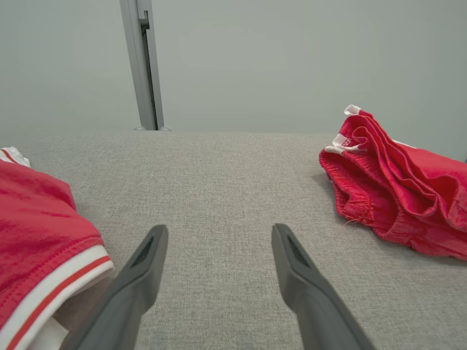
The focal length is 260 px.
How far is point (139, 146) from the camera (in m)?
0.33
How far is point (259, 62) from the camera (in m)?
0.62
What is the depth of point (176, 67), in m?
0.63
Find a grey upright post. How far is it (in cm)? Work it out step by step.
Pixel: (141, 63)
Opposite edges: (130, 66), (157, 63)
Size in pixels = sqrt((157 - 130)**2 + (66 - 63)**2) = 27 px
Real size ~ 6.6 cm
Distance from the camera = focal length * real size / size in pixels = 260 * 6.6 / 27 = 63.6 cm
